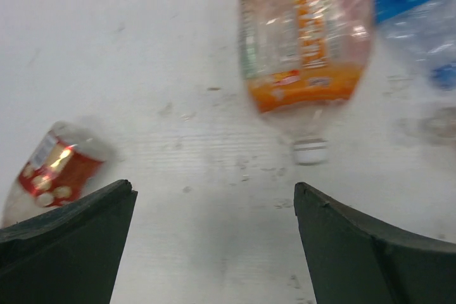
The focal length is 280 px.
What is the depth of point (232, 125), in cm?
28.8
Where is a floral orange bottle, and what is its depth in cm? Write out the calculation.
Pixel: (304, 36)
Edge pixels: (246, 82), (358, 82)
Apparent size = 358 - 246 = 112 px
Actual size: about 9.9 cm
Distance = focal length * actual size / apparent size = 280 * 9.9 / 112 = 24.8 cm
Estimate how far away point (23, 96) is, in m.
0.301
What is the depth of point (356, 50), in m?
0.241
